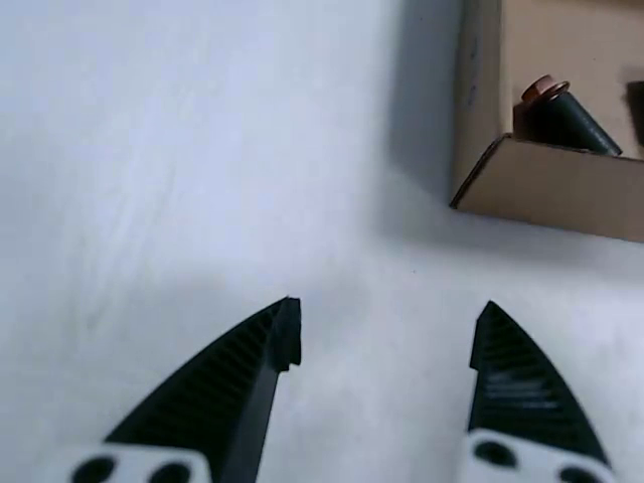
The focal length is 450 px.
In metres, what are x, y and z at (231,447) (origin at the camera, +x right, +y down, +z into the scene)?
(-0.016, 0.036, 0.080)

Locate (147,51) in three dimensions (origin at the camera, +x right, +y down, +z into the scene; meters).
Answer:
(-0.083, -0.091, 0.218)

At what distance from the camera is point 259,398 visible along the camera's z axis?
0.327 ft

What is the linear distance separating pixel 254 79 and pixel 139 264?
0.101 meters

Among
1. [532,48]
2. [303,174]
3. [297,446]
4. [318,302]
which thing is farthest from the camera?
[532,48]

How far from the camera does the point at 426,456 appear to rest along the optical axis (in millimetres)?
153

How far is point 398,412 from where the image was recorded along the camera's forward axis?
0.158 meters

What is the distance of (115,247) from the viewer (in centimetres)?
17.6

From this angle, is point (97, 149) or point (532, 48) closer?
point (97, 149)

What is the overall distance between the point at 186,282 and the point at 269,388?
7.8cm

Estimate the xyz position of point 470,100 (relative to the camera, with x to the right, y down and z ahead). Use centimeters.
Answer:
(5.9, -5.6, 18.1)

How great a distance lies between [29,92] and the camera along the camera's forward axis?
0.672 feet

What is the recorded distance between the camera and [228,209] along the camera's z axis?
0.186 meters

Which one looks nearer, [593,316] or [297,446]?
[297,446]

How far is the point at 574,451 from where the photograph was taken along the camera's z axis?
0.076 metres

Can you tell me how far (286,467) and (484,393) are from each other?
85 mm

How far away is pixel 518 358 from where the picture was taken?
0.333ft

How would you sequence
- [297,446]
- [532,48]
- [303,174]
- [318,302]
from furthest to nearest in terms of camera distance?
[532,48] > [303,174] > [318,302] > [297,446]

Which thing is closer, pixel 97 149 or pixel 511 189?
pixel 511 189

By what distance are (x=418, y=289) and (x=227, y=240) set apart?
0.077 meters

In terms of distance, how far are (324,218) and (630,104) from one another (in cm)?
15.9

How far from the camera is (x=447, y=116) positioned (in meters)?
0.211
